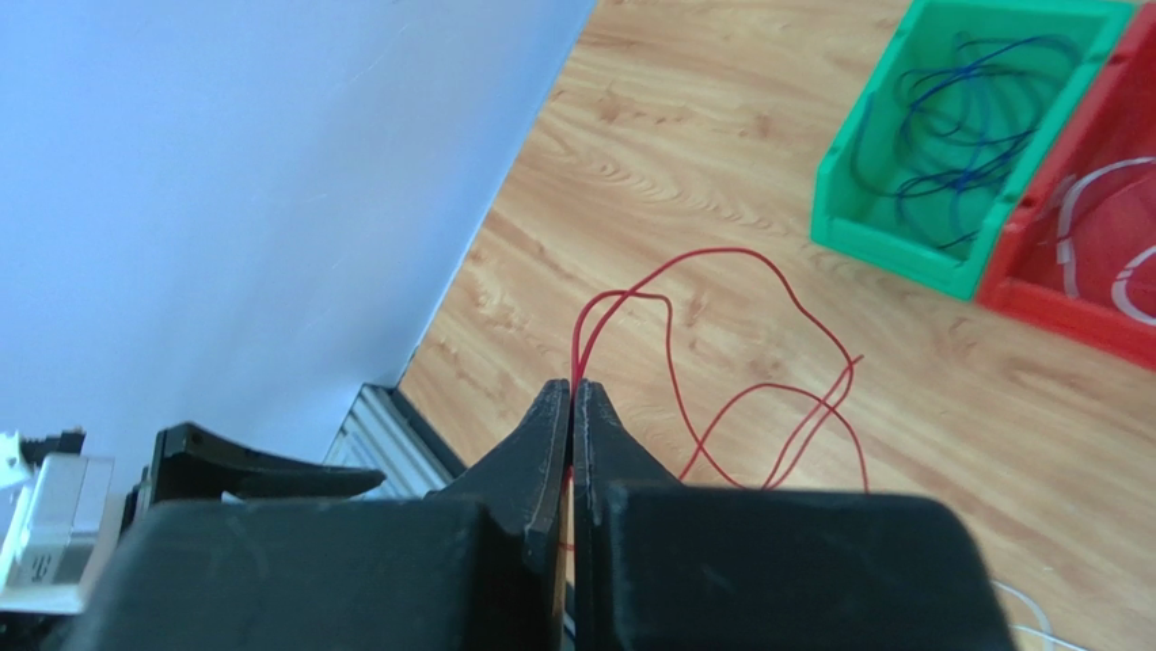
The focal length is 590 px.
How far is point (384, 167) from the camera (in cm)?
68.5
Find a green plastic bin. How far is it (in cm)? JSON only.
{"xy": [856, 227], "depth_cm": 42.7}
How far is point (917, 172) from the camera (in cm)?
44.6
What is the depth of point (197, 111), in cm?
54.5
